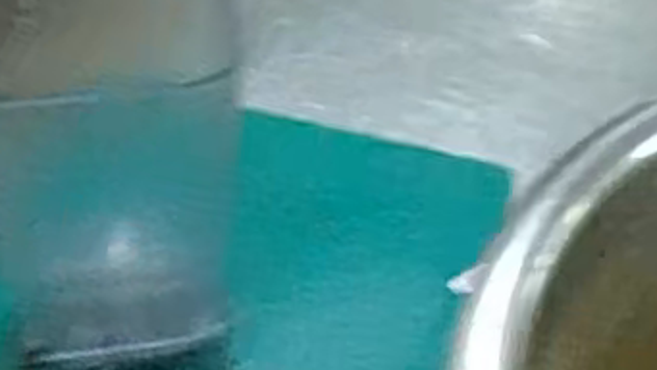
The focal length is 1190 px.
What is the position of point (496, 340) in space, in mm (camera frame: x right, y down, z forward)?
(45, 42, 319)

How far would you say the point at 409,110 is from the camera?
875mm

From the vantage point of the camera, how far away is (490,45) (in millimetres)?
934

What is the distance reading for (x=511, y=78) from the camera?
91.6cm

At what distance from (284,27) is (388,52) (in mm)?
82

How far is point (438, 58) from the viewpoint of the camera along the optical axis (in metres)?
0.911

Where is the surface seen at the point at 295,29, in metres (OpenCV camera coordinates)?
(-0.023, -0.114, 0.881)

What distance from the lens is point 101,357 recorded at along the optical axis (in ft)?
2.063

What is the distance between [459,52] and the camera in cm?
91.9

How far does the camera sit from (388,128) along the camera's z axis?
2.830 feet

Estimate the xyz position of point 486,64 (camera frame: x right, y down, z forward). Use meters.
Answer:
(0.123, -0.094, 0.920)

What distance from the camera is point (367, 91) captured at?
0.871 meters

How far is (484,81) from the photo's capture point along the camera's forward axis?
2.986ft
